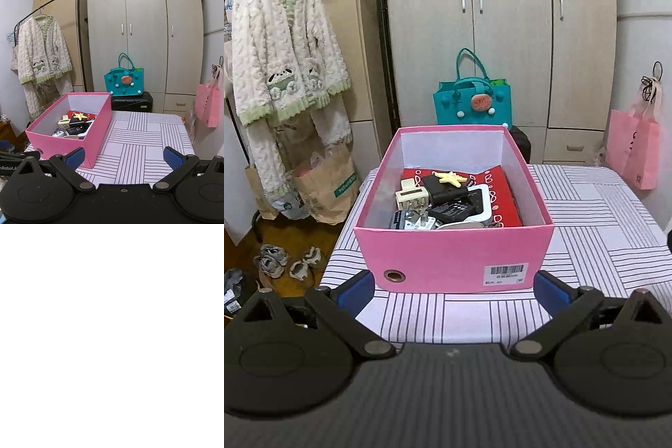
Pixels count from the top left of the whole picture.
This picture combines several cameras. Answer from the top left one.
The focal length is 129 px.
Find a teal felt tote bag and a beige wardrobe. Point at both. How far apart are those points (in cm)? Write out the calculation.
Teal felt tote bag: pixel (124, 82), depth ≈ 98.8 cm
Beige wardrobe: pixel (144, 43), depth ≈ 97.8 cm
Difference in the image plane ≈ 42.1 cm
Depth difference = 98.8 − 97.8 = 1.0 cm
Straight-line distance = √(difference in the image plane² + depth difference²) = √(42.1² + 1.0²) = 42.1 cm
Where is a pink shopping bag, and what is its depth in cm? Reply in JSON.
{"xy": [208, 103], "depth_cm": 78.3}
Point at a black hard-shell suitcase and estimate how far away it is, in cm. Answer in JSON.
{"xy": [131, 102], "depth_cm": 105.3}
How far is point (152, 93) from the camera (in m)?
1.227
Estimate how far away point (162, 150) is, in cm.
39.5
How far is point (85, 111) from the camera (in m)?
0.570
